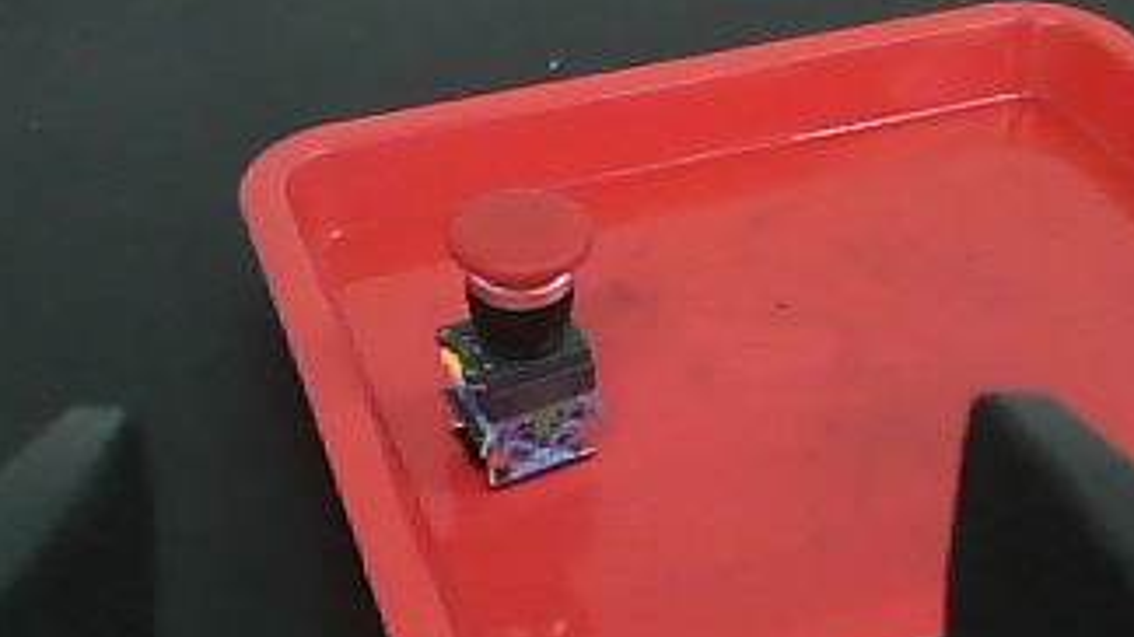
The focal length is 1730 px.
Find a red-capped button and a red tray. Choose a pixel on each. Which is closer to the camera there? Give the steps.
Red-capped button: pixel (512, 239), depth ~ 45.4 cm
Red tray: pixel (869, 229), depth ~ 59.0 cm
Compare the depths: 45.4 < 59.0
Closer to the camera: red-capped button
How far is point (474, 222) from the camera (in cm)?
46.1
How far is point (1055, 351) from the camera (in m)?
0.532
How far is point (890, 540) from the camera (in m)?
0.465
